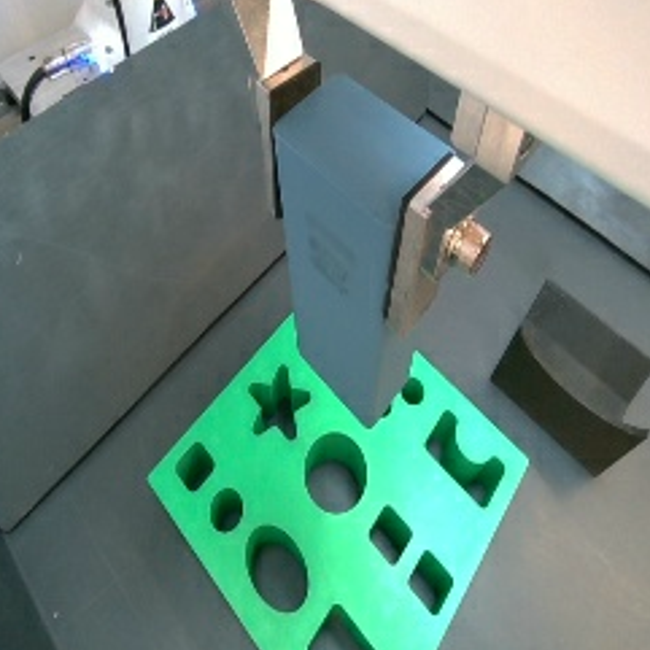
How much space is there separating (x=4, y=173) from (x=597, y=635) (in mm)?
516

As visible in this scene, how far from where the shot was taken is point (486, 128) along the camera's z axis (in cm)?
9.7

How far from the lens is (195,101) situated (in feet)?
1.17

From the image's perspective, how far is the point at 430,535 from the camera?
330 millimetres

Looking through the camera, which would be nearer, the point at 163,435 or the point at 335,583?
the point at 335,583

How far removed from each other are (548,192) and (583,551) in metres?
0.35

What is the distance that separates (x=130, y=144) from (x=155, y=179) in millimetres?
31

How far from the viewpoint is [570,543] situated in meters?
0.38

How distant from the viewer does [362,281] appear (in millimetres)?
144

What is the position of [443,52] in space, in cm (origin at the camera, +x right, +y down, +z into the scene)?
(2.1, -3.7, 7.6)

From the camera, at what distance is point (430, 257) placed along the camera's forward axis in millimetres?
120

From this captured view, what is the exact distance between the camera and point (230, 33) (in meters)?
0.36

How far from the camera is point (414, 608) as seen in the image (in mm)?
308

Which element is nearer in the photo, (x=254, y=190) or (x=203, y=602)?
(x=203, y=602)

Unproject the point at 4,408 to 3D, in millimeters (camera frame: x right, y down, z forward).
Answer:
(-249, 49, 320)

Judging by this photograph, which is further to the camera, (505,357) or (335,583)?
(505,357)

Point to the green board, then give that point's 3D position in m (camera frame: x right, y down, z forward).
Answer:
[414, 500], at (0.072, 0.107, 0.341)

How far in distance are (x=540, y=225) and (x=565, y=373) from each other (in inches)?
6.77
